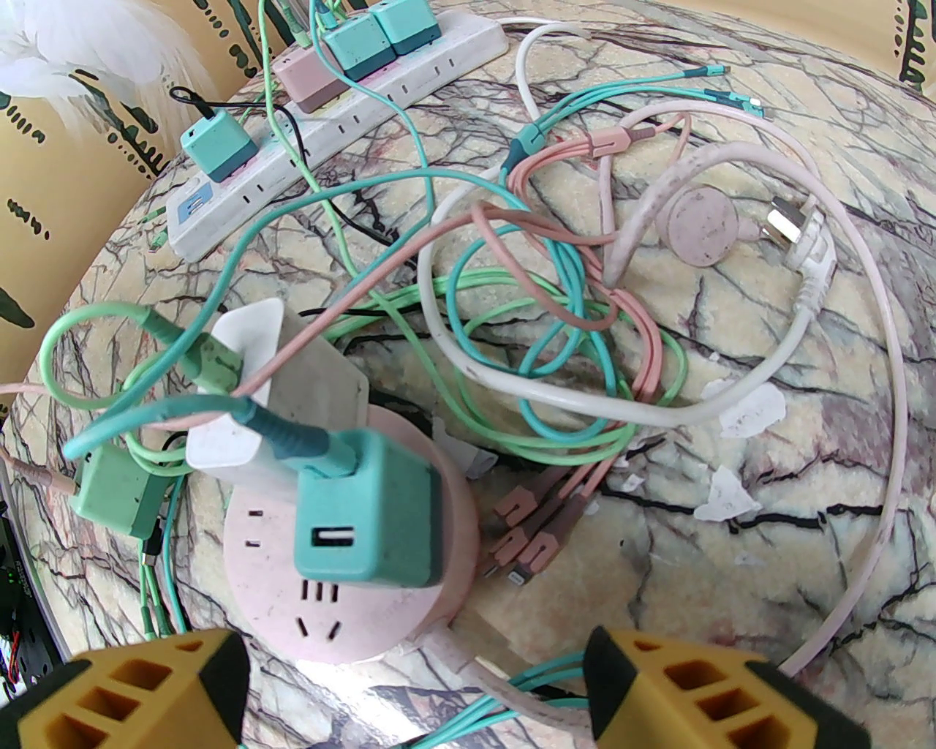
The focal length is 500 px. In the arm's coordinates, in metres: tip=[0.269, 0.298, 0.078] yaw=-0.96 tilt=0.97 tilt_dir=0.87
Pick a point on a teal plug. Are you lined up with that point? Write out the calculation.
Teal plug: pixel (371, 524)
Where the gripper would land, going straight down: (511, 609)
Gap right in the image ≈ -0.019 m
Gap up in the image ≈ 0.023 m
Image right, in the arm's axes = (cos(yaw), sin(yaw)) = (cos(-0.96), sin(-0.96)) = (0.574, -0.819)
Image up, in the arm's axes = (-sin(yaw), cos(yaw)) = (0.819, 0.574)
Move = gap right × image right + gap up × image up = -0.019 × (0.574, -0.819) + 0.023 × (0.819, 0.574) = (0.008, 0.029) m
New position = tip + move = (0.269, 0.298) + (0.008, 0.029) = (0.277, 0.327) m
Distance to move = √(0.008² + 0.029²) = 0.030 m
Lined up (within 0.02 m)? 0.030 ≥ 0.02, so no
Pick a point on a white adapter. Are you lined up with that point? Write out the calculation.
White adapter: pixel (316, 388)
Where the gripper would land, going straight down: (511, 609)
Gap right in the image ≈ -0.046 m
Gap up in the image ≈ 0.069 m
Image right, in the arm's axes = (cos(yaw), sin(yaw)) = (cos(-0.96), sin(-0.96)) = (0.574, -0.819)
Image up, in the arm's axes = (-sin(yaw), cos(yaw)) = (0.819, 0.574)
Move = gap right × image right + gap up × image up = -0.046 × (0.574, -0.819) + 0.069 × (0.819, 0.574) = (0.030, 0.077) m
New position = tip + move = (0.269, 0.298) + (0.030, 0.077) = (0.299, 0.375) m
Distance to move = √(0.030² + 0.077²) = 0.083 m
Lined up (within 0.02 m)? 0.083 ≥ 0.02, so no
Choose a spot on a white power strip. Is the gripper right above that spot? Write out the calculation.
White power strip: pixel (206, 211)
Where the gripper would land, going straight down: (511, 609)
Gap right in the image ≈ -0.189 m
Gap up in the image ≈ 0.247 m
Image right, in the arm's axes = (cos(yaw), sin(yaw)) = (cos(-0.96), sin(-0.96)) = (0.574, -0.819)
Image up, in the arm's axes = (-sin(yaw), cos(yaw)) = (0.819, 0.574)
Move = gap right × image right + gap up × image up = -0.189 × (0.574, -0.819) + 0.247 × (0.819, 0.574) = (0.094, 0.297) m
New position = tip + move = (0.269, 0.298) + (0.094, 0.297) = (0.363, 0.595) m
Distance to move = √(0.094² + 0.297²) = 0.312 m
Lined up (within 0.02 m)? 0.312 ≥ 0.02, so no
